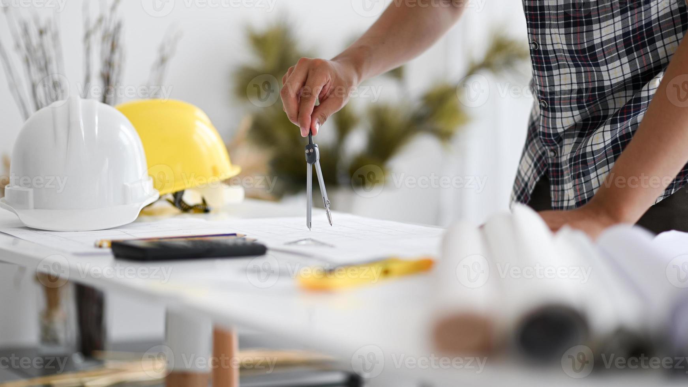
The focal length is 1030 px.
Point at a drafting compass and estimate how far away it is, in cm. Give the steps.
Position in the image: (309, 180)
Edge pixels: (310, 131), (310, 229)
Size in the image = 229 − 131 = 98 px
Actual size ≈ 11.7 cm
Distance = focal length × actual size / size in the image = 1030 × 11.7 / 98 = 123.0 cm
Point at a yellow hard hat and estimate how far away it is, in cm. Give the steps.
Position in the image: (179, 145)
Edge pixels: (129, 102), (219, 182)
Size in the image = √((219 − 129)² + (182 − 102)²) = 120 px
Actual size ≈ 16.4 cm
Distance = focal length × actual size / size in the image = 1030 × 16.4 / 120 = 140.8 cm
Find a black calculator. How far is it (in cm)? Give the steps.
Position in the image: (186, 248)
Edge pixels: (112, 250), (266, 247)
Size in the image = √((266 − 112)² + (250 − 247)²) = 154 px
Actual size ≈ 14.4 cm
Distance = focal length × actual size / size in the image = 1030 × 14.4 / 154 = 96.3 cm
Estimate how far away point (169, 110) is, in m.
1.435
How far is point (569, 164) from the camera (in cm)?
132.7
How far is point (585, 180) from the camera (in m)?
1.301
